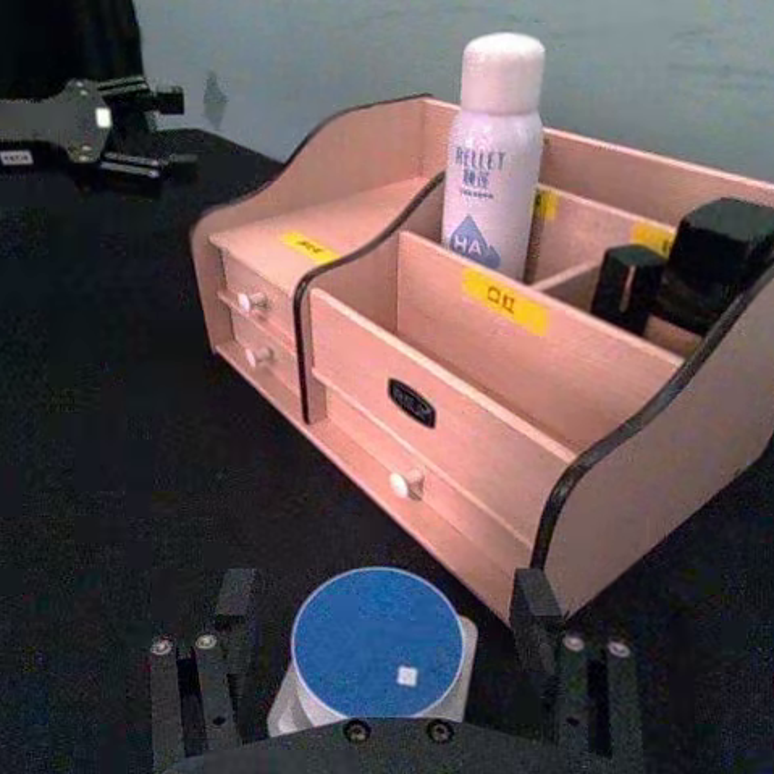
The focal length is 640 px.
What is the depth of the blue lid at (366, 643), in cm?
19.4
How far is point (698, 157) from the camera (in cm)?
39.7
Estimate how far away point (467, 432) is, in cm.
24.4
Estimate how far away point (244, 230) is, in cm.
38.8
